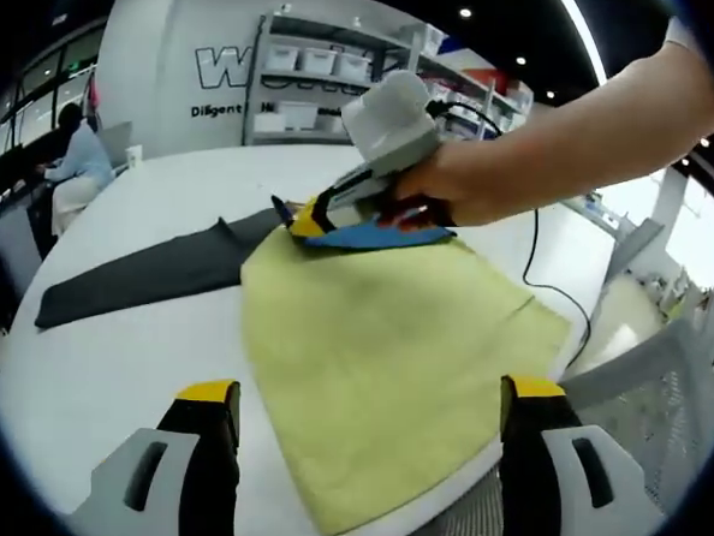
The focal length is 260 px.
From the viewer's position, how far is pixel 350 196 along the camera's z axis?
233mm

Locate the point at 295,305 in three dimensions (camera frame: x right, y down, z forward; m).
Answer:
(-0.060, 0.036, 0.239)

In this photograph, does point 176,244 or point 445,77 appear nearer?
point 176,244

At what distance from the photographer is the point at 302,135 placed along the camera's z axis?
200.3 centimetres

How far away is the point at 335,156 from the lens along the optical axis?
2.920 ft

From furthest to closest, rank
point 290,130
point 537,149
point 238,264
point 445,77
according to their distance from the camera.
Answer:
point 445,77
point 290,130
point 238,264
point 537,149

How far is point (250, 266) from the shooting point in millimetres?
273

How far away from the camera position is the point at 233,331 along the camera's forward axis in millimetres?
200

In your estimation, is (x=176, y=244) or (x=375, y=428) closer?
(x=375, y=428)

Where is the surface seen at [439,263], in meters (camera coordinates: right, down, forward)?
(0.116, -0.006, 0.347)

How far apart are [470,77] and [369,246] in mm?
3524

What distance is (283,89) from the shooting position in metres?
2.106

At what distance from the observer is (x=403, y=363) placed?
202 millimetres

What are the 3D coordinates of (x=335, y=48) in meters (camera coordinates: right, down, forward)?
(-0.263, -2.443, 2.060)

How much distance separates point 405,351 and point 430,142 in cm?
17.8

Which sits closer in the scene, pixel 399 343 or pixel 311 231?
pixel 399 343

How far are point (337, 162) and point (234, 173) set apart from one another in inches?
13.66

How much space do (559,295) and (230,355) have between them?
0.469 meters

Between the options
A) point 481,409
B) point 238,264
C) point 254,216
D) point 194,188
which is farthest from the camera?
point 194,188

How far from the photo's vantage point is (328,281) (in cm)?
27.7

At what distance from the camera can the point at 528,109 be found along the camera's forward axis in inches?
139.20

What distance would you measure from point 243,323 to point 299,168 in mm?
572

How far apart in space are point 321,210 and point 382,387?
176mm
